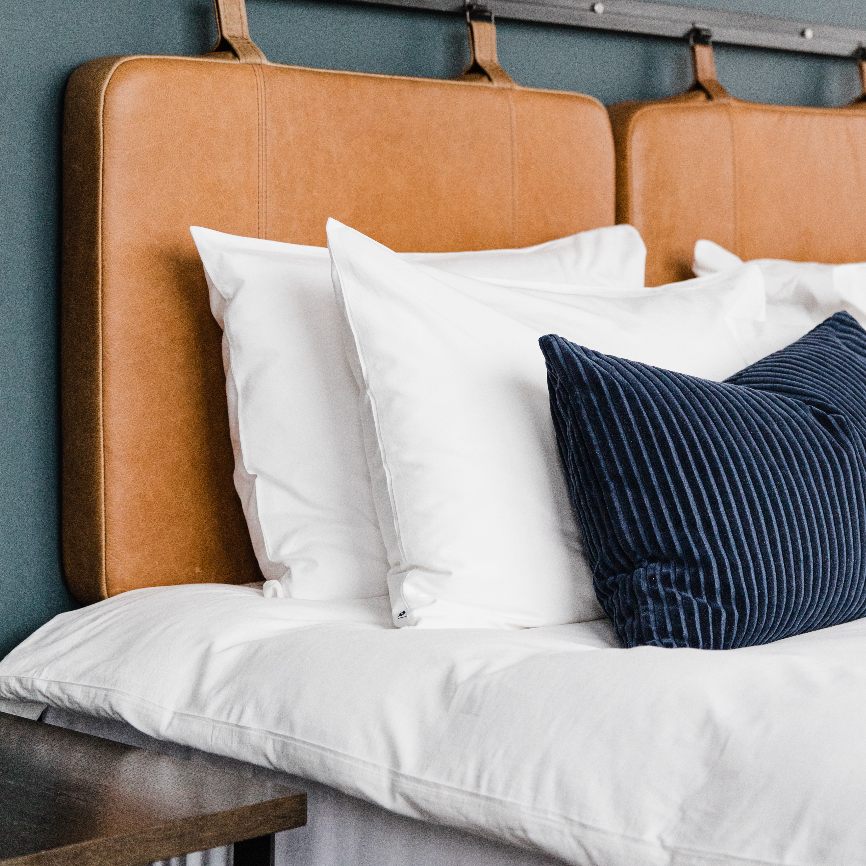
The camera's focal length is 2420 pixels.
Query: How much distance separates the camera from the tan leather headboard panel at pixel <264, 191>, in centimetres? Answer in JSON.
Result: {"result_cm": 331.7}
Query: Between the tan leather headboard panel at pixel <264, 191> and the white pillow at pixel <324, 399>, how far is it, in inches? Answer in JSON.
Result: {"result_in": 13.7}
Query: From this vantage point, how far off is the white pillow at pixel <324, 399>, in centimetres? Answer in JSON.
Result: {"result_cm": 314.4}
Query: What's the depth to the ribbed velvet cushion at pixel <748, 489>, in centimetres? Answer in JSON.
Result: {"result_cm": 288.2}
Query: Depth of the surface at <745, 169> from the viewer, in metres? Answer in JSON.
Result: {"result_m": 4.078}
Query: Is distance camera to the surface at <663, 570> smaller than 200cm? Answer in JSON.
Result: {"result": false}
